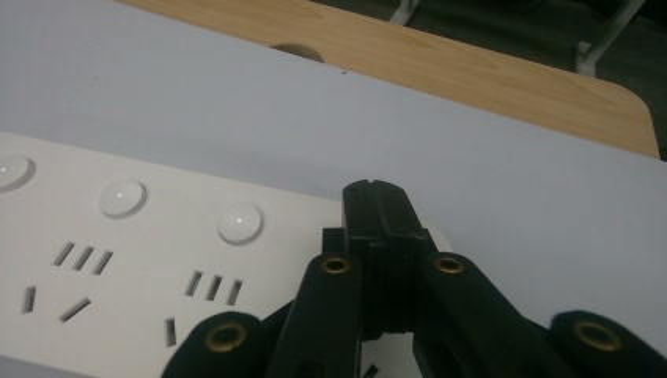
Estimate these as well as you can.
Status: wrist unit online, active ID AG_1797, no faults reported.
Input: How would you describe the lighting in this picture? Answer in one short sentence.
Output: The lighting is rather dim and flat, with soft shadows.
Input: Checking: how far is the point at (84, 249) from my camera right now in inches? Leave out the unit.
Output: 4.0
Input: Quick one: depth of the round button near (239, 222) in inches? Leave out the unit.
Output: 4.2
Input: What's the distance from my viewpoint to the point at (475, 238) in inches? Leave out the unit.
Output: 6.0
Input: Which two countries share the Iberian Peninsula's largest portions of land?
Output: Spain and Portugal cover most of the Iberian Peninsula.
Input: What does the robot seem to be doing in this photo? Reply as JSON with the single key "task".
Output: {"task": "reaching a closed gripper over a white panel, possibly to press a button"}
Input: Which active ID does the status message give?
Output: AG_1797
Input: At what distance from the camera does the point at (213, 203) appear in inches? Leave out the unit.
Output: 4.4
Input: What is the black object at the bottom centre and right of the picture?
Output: A robot gripper
